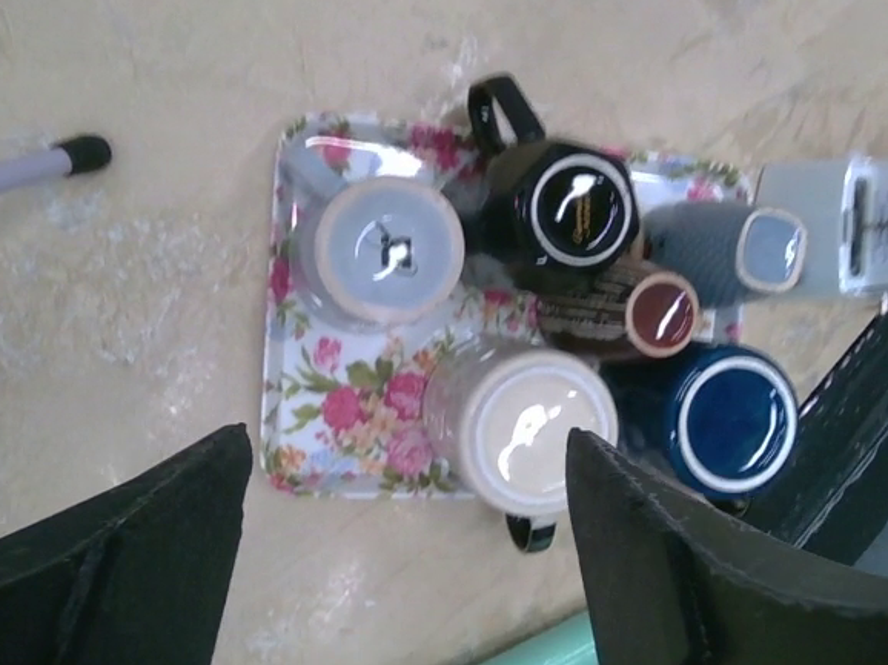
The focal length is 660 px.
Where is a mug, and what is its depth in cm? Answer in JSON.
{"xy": [512, 392], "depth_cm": 31.6}
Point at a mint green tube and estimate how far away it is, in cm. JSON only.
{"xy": [549, 661], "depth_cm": 39.8}
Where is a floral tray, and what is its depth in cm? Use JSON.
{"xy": [344, 443], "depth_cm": 38.5}
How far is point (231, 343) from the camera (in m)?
0.370
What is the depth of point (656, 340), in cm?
32.9
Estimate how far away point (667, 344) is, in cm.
33.0
